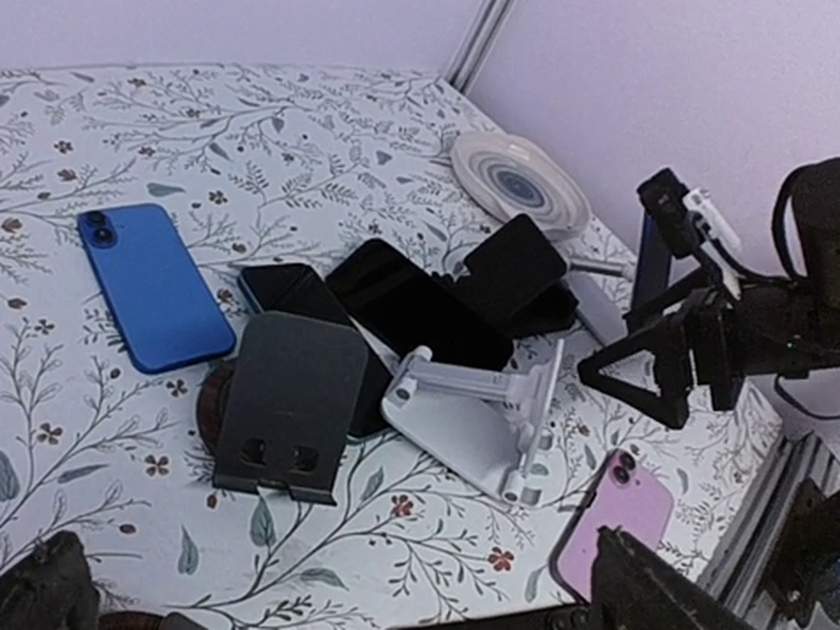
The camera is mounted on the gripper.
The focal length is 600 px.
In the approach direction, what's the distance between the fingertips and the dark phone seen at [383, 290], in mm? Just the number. 344
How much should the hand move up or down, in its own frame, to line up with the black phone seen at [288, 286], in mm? down by 107
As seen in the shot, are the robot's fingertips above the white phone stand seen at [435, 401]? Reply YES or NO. NO
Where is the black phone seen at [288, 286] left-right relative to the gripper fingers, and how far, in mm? left by 38
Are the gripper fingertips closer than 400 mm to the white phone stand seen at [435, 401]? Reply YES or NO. YES
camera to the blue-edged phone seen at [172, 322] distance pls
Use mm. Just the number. 376
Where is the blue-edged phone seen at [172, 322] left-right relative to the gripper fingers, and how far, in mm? left by 109
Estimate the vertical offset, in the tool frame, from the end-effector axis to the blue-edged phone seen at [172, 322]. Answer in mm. down by 105
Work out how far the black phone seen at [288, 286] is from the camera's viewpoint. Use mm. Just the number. 427
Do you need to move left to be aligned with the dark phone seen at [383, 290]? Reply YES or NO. NO
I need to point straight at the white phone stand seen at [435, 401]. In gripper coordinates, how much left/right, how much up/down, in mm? right by 63; down by 167
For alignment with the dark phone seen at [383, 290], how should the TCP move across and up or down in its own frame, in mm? right by 32; down by 124
